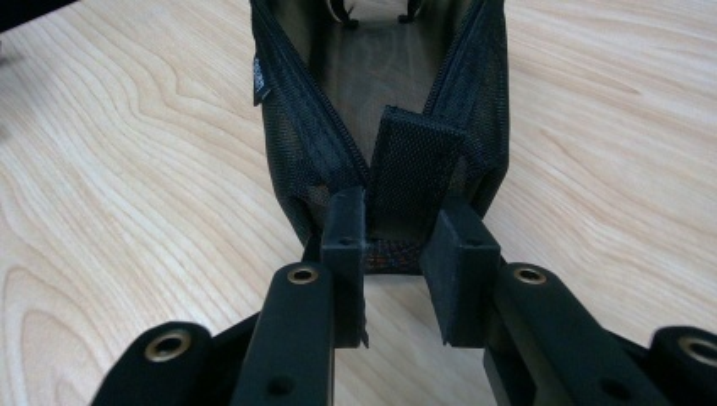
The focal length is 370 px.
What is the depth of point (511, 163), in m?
0.177
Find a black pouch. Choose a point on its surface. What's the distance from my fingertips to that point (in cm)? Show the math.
Where the fingertips would meet: pixel (387, 224), depth ≈ 11.2 cm
Black pouch: pixel (381, 88), depth ≈ 21.8 cm
Forward = object depth − fingertip depth = 21.8 − 11.2 = 10.6 cm
Right of the fingertips ≈ 0.5 cm
Down from the fingertips ≈ -7.4 cm
Distance = √(forward² + right² + down²) = √(10.6² + 0.5² + (-7.4)²) = 12.9 cm
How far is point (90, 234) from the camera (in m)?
0.176
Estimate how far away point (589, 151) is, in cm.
17.8
